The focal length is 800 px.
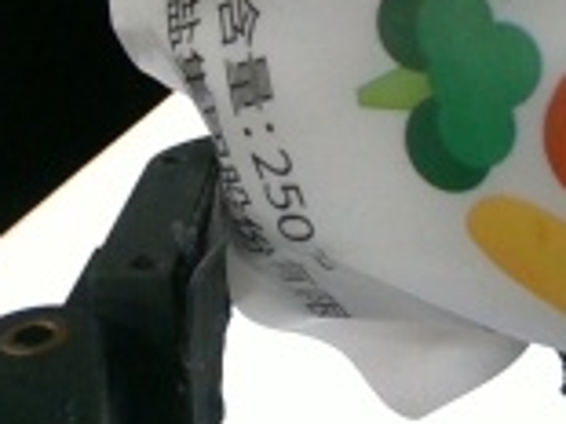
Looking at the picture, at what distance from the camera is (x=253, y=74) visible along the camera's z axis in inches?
2.94

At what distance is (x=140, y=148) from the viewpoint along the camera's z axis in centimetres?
47.4

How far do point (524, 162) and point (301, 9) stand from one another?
0.024 meters

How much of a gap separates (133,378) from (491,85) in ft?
0.147

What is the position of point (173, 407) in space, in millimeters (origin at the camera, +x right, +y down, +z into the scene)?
(-11, 19, 81)

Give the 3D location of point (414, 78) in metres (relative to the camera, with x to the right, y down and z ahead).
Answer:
(0.011, -0.011, 0.066)

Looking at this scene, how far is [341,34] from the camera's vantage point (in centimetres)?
6.8

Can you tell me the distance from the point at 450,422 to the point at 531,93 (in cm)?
17.8

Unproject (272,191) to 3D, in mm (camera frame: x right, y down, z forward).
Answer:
(-1, -2, 80)

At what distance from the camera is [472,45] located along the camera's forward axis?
6.2 centimetres

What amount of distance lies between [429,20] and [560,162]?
0.015 m

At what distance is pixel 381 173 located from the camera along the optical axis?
7.2 cm

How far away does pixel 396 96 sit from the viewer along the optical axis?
68 mm

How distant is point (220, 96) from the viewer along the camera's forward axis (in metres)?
0.078

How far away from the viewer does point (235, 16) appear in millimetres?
75

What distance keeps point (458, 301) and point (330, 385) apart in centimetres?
18.6

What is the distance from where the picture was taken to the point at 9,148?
100.1cm

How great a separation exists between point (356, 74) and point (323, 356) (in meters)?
0.206
